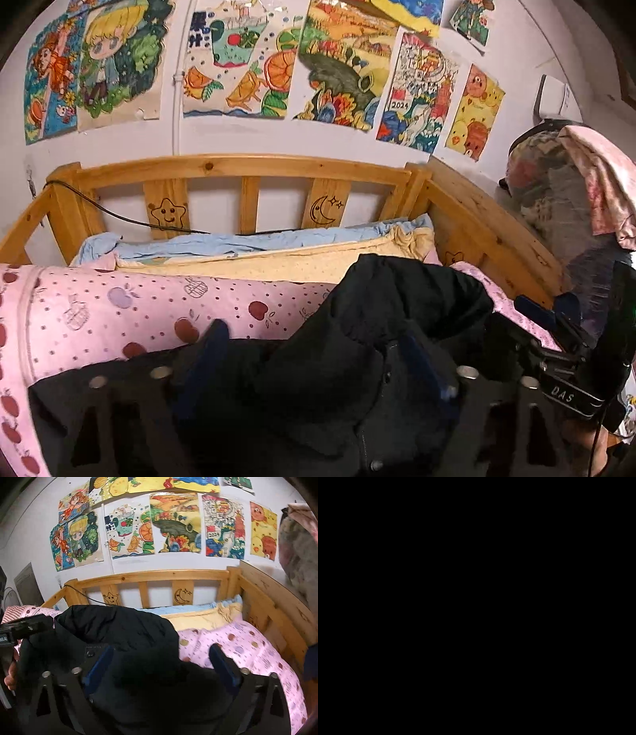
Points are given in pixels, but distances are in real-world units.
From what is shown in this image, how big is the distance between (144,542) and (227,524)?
1.529ft

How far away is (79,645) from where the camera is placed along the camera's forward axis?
15.3 centimetres

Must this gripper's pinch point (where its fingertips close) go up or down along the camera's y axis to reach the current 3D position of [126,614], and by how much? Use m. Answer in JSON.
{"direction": "up", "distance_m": 0.030}

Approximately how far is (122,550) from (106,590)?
253mm

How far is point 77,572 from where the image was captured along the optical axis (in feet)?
2.22

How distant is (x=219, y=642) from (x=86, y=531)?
2.729 ft

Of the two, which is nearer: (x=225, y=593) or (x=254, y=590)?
(x=254, y=590)

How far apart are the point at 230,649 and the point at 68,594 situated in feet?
2.95

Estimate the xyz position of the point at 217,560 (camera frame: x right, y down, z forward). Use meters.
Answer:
(0.316, -0.276, 0.585)

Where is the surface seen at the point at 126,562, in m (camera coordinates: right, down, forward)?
(-0.187, -0.271, 0.636)

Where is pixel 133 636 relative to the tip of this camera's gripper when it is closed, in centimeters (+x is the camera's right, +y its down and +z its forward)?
(-4.2, 0.3, 5.7)

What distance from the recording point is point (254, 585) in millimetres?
411

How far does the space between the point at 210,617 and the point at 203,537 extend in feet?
1.35

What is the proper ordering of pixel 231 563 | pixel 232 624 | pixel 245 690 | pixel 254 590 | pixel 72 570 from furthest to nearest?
pixel 72 570 → pixel 231 563 → pixel 254 590 → pixel 232 624 → pixel 245 690

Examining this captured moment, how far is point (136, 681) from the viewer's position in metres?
0.14

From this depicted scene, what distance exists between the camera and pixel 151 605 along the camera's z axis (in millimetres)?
744

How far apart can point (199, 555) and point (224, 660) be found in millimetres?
624

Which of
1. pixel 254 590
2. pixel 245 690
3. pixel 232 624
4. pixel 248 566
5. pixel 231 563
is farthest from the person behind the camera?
pixel 231 563

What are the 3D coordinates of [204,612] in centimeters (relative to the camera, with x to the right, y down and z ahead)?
(21.4, 0.6, 57.0)

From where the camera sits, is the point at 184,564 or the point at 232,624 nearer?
the point at 232,624

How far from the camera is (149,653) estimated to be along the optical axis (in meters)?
0.15

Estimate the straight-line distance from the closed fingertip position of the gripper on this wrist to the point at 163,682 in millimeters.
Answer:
63

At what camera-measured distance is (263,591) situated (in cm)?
36.1

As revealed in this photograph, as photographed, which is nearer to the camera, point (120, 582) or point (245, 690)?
point (245, 690)

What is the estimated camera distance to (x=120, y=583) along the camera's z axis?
64.9cm

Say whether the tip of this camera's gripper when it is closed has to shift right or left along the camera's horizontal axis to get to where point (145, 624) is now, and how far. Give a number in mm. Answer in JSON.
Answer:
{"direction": "left", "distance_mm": 23}

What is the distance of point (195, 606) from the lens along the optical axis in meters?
0.63
